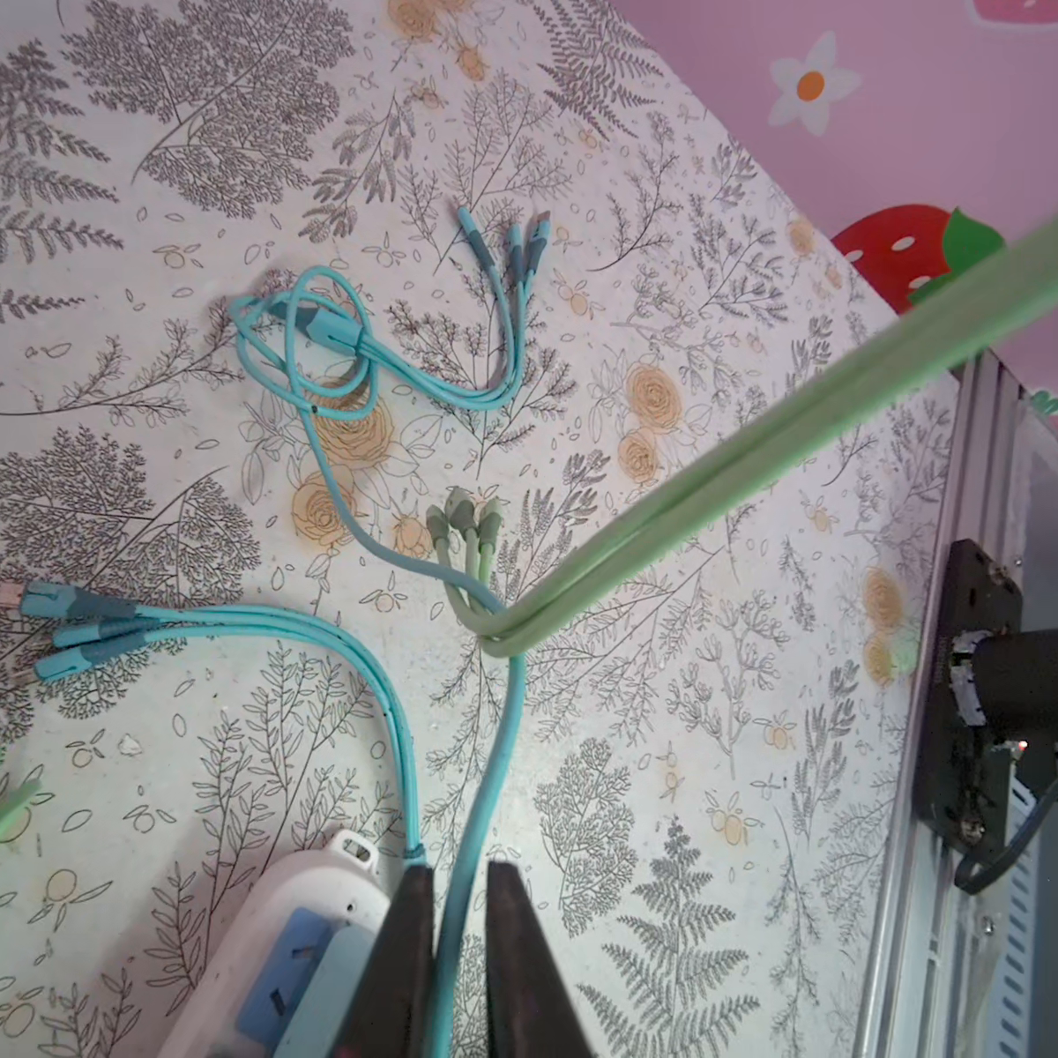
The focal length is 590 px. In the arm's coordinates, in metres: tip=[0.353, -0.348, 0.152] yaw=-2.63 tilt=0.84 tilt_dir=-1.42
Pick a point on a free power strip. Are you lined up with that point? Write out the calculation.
Free power strip: at (324, 880)
Spot straight below the gripper: (313, 817)
Error right in the image: about 0.001 m
Error up in the image: about -0.015 m
Image right, in the arm's axes = (cos(yaw), sin(yaw)) = (cos(-2.63), sin(-2.63)) = (-0.872, -0.490)
Image up, in the arm's axes = (-sin(yaw), cos(yaw)) = (0.490, -0.872)
Move = error right * image right + error up * image up = 0.001 * (-0.872, -0.490) + (-0.015) * (0.490, -0.872) = (-0.008, 0.013) m
Target = tip + move = (0.353, -0.348) + (-0.008, 0.013) = (0.345, -0.335) m
Distance to move = sqrt((-0.008)^2 + 0.013^2) = 0.015 m
Lined up (within 0.02 m)? 0.015 < 0.02, so yes
